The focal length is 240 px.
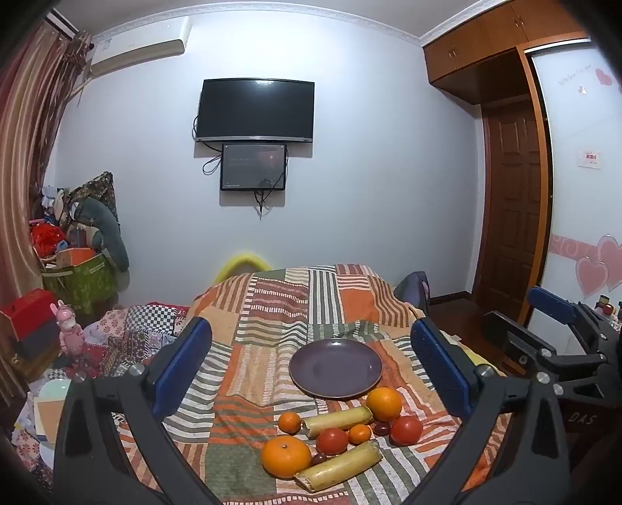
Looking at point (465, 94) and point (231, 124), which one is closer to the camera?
point (231, 124)

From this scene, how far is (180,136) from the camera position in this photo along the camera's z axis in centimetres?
123.2

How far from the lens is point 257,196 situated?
144.8 centimetres

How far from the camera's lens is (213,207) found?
1.395 meters

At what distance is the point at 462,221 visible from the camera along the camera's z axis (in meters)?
1.913

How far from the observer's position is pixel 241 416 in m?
0.309

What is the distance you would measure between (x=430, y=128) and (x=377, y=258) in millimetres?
1198

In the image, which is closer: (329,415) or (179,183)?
(329,415)

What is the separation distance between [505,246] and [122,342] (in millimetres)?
2687

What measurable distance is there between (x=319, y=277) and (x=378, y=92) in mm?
1497

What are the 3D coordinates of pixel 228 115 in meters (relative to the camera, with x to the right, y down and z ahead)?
(-0.503, -0.826, 1.221)

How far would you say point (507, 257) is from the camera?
1.599 meters

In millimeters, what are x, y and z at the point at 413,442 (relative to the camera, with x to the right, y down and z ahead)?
(148, 278, 238)

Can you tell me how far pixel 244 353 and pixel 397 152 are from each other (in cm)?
167.2

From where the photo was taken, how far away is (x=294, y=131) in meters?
1.346

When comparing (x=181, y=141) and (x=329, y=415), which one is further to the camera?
(x=181, y=141)

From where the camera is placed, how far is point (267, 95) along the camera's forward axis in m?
1.248
